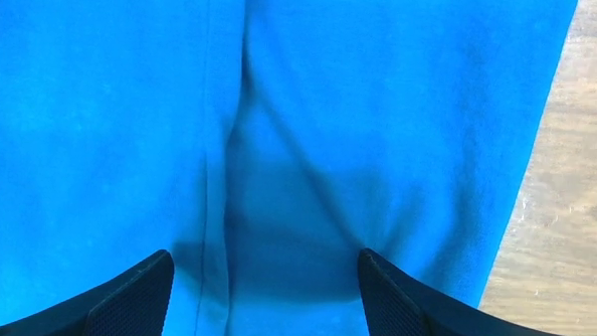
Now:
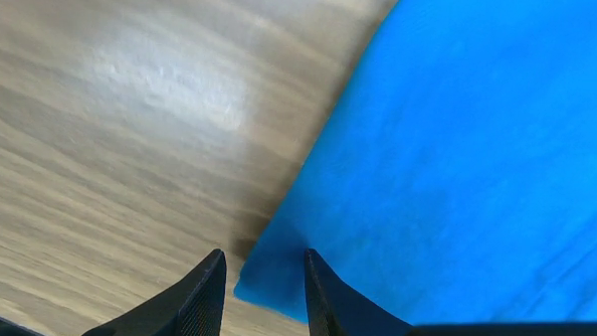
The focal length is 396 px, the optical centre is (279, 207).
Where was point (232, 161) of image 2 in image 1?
out of view
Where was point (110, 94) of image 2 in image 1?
out of view
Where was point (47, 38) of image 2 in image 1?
out of view
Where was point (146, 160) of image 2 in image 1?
out of view
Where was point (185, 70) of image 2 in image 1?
out of view
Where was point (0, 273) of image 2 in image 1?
out of view
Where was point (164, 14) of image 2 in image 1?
out of view
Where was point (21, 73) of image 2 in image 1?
out of view
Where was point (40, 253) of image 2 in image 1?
out of view
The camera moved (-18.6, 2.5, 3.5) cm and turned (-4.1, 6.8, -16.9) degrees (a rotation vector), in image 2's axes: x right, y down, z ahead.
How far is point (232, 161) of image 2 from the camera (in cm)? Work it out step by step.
Match in image 1: out of view, so can't triangulate
Estimated depth ≈ 14.5 cm
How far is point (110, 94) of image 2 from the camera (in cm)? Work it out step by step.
Match in image 1: out of view, so can't triangulate
Estimated depth ≈ 13.9 cm
